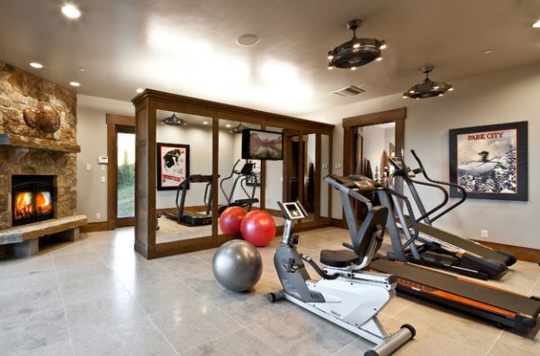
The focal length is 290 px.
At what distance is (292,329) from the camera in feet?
7.97

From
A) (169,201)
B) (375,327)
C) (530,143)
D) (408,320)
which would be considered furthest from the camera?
(169,201)

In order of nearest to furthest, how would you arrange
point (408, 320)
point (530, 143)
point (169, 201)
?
1. point (408, 320)
2. point (530, 143)
3. point (169, 201)

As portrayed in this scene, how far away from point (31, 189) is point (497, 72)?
813cm

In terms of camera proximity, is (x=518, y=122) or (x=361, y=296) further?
(x=518, y=122)

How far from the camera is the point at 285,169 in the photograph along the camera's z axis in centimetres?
732

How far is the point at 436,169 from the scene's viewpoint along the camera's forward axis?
5.31 m

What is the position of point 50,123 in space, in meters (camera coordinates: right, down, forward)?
(-3.76, -0.94, 4.89)

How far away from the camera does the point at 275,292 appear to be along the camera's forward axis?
297 cm

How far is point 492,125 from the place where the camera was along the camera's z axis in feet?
15.2

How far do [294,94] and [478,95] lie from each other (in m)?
3.22

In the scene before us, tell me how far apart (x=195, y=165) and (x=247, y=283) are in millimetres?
6017

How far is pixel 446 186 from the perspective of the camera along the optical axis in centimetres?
518

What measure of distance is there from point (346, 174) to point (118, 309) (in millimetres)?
5425

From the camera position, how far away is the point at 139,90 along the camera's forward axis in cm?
557

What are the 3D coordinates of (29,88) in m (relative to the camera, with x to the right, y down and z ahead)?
(-3.94, -1.46, 4.67)

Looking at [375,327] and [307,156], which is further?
[307,156]

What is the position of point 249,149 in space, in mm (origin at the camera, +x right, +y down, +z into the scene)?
(-386, -549, 5441)

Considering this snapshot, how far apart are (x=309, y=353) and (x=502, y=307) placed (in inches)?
71.6

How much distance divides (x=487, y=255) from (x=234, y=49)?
4.35m

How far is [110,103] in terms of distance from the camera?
6277mm

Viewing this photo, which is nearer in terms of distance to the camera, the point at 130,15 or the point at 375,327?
the point at 375,327

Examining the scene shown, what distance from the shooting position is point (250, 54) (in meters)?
3.95
